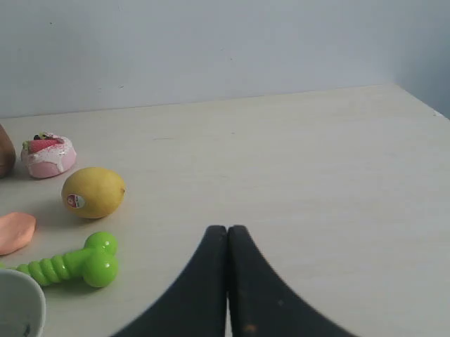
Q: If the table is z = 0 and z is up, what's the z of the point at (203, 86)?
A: 1.2 inches
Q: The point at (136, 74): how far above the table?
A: 2.6 inches
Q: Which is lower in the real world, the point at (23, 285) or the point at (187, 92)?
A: the point at (187, 92)
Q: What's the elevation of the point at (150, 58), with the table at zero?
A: 3.6 inches
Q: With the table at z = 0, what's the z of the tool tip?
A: 7.2 inches
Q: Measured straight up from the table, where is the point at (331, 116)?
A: 0.0 inches
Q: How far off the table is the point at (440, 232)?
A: 0.0 inches
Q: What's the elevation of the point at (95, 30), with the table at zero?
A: 5.8 inches
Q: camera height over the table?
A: 10.8 inches
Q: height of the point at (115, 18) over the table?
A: 6.5 inches
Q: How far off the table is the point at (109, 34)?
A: 5.5 inches
